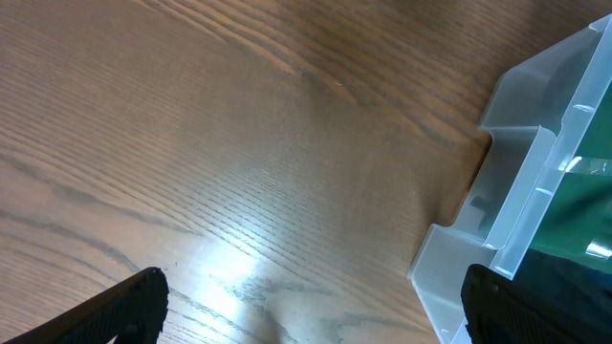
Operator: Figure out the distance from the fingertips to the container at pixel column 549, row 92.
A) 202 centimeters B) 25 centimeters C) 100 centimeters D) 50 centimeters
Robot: B
